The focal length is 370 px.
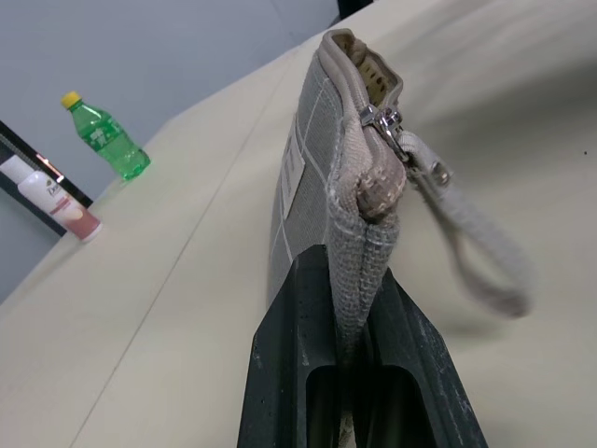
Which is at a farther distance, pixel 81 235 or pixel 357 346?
pixel 81 235

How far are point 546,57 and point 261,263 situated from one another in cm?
22.1

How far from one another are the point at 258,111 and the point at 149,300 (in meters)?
0.316

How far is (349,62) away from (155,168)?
21.61 inches

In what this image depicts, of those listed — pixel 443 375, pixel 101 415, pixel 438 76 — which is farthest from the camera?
pixel 438 76

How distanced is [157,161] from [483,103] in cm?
54.2

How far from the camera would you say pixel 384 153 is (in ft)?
0.222

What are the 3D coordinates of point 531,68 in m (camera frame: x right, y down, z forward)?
(0.145, -0.099, 0.227)

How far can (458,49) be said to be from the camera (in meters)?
0.302

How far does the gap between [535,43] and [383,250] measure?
265 mm

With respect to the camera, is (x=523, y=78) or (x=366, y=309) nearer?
(x=366, y=309)

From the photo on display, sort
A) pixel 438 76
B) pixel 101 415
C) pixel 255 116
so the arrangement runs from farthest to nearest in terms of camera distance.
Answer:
pixel 255 116 > pixel 438 76 > pixel 101 415

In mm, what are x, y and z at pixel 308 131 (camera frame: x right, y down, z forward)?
(4, -38, 144)

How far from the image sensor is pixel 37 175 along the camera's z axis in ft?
1.560

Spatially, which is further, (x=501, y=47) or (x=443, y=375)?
(x=501, y=47)

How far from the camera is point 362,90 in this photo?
9.7 cm

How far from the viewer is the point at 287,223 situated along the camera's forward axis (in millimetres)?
163

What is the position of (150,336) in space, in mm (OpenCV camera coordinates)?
(-102, 75, 252)

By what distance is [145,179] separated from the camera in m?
0.580

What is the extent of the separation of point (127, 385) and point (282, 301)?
0.666 ft

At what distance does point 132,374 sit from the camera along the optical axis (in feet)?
0.758

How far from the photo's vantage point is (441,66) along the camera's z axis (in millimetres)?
296

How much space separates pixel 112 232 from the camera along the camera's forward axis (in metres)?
0.481
